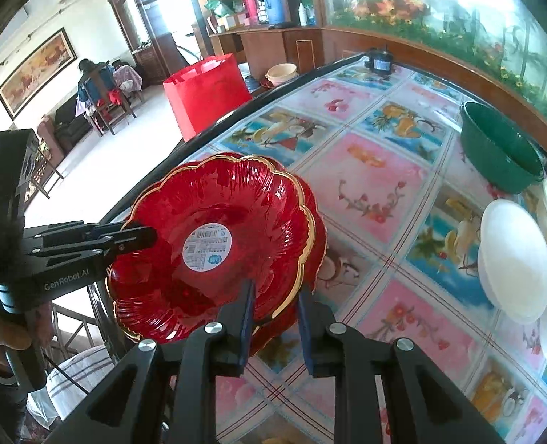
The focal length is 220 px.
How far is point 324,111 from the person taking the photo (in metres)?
0.323

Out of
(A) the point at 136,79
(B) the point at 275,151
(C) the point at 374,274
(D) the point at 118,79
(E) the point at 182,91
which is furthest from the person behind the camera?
(A) the point at 136,79

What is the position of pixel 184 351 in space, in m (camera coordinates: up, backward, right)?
(-0.043, -0.062, -0.030)

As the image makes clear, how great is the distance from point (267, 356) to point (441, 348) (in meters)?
0.152

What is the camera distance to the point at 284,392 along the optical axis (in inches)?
5.36

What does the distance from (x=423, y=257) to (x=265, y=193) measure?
160mm

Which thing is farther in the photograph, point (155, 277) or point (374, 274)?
point (374, 274)

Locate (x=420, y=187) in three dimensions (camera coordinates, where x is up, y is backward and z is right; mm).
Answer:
(41, -219, 172)

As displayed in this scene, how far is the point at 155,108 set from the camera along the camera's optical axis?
92.37 inches

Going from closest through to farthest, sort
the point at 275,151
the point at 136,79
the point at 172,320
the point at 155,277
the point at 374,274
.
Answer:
the point at 172,320 → the point at 155,277 → the point at 374,274 → the point at 275,151 → the point at 136,79

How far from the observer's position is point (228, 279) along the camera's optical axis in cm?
15.5

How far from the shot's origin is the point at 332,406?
0.407 feet

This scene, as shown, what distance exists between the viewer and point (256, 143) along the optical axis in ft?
0.988

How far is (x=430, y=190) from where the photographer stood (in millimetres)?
214

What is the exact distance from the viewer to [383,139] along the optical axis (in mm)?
269

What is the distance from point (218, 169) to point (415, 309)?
0.213m

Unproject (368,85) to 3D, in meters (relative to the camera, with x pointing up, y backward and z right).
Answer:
(0.282, -0.368, 0.194)

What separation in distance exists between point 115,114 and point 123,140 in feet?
2.598

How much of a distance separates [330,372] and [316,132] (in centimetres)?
29.6

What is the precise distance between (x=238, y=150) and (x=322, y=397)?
0.991ft

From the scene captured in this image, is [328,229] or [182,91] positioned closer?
[328,229]

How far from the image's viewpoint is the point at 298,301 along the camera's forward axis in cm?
9.9

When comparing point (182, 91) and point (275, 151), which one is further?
point (182, 91)
